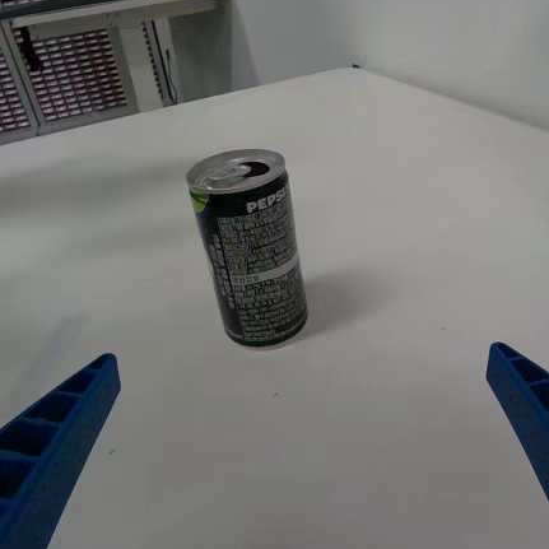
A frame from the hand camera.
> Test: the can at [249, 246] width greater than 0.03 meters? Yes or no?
Yes
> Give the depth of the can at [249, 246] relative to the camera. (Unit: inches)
10.1 inches
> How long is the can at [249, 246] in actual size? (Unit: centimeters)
11.3 centimeters
